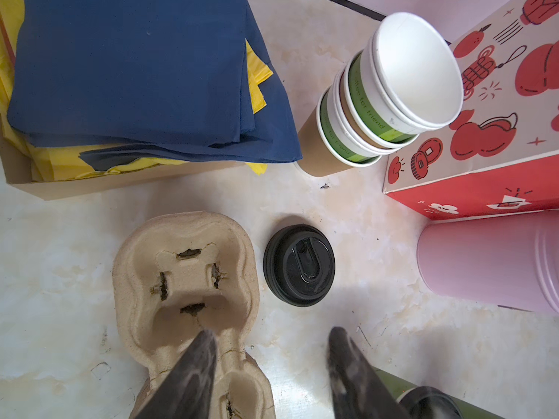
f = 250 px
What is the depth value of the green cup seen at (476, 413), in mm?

Maybe 301 millimeters.

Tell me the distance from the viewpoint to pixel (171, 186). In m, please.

0.268 meters.

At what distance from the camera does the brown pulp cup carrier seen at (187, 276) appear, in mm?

About 230 millimeters from the camera.

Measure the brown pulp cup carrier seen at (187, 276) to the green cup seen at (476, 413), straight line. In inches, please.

About 14.1 inches.

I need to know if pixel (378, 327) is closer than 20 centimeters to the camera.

no

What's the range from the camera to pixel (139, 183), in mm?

About 255 millimeters.

